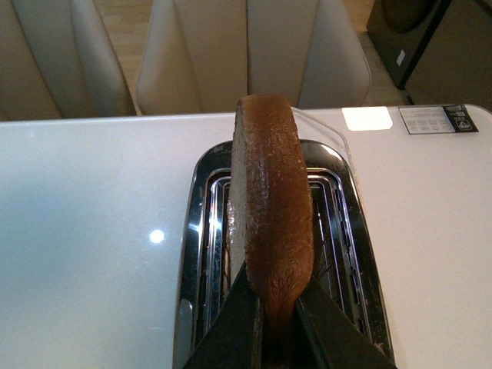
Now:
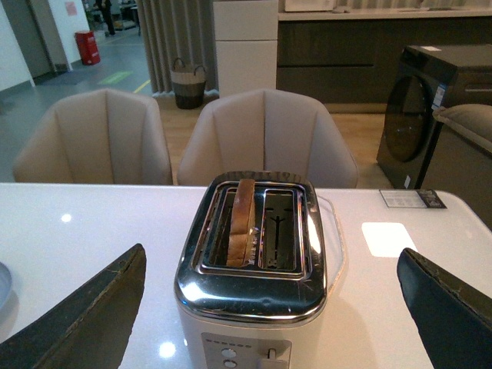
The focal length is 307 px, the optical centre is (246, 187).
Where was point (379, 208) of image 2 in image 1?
[399, 138]
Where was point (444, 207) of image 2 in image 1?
[475, 130]
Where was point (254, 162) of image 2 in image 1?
[236, 66]
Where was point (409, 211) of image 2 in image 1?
[434, 140]
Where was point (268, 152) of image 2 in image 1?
[254, 51]
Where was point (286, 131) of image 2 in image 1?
[278, 21]
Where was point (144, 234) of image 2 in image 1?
[109, 200]
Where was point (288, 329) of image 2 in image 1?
out of view
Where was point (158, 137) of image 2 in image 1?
[99, 39]
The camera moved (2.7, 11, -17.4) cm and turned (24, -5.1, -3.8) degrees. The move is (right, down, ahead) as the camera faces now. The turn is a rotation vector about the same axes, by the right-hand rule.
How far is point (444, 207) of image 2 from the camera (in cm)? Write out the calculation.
Same point in image 1: (475, 130)
Lens distortion: small
With the camera's turn undone = (475, 130) rotated by (-24, 5.1, 3.8) degrees = (526, 279)
Parallax in x = 526 - 444 = 82 px
Pixels from centre = 526 - 246 = 280 px
Depth = (focal length · move right - pixels from centre · move ahead) / parallax = (307 · 2.7 - 280 · (-17.4)) / 82 = (828.9 - (-4872)) / 82 = 5700.9 / 82 = 69.5 cm
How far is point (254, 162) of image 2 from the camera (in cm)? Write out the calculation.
Same point in image 1: (236, 66)
Lens distortion: small
With the camera's turn undone = (236, 66) rotated by (-24, 5.1, 3.8) degrees = (267, 201)
Parallax in y = 201 - 162 = 39 px
Pixels from centre = 201 - 187 = 14 px
Depth = (focal length · move down - pixels from centre · move ahead) / parallax = (307 · 11 - 14 · (-17.4)) / 39 = (3377 - (-243.6)) / 39 = 3620.6 / 39 = 92.8 cm
